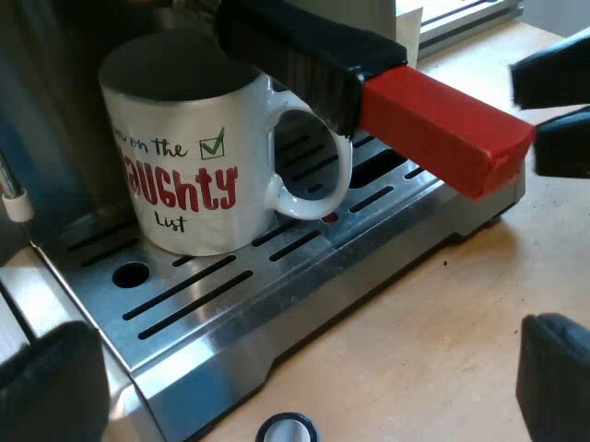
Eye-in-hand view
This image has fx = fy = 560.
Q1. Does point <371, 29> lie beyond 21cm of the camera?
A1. yes

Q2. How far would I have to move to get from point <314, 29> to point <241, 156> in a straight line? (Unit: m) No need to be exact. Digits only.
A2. 0.10

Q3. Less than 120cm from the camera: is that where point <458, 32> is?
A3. yes

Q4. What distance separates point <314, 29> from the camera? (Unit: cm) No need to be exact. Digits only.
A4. 18

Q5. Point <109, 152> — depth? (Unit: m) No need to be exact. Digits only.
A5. 0.31

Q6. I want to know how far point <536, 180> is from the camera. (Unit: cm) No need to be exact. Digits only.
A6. 45

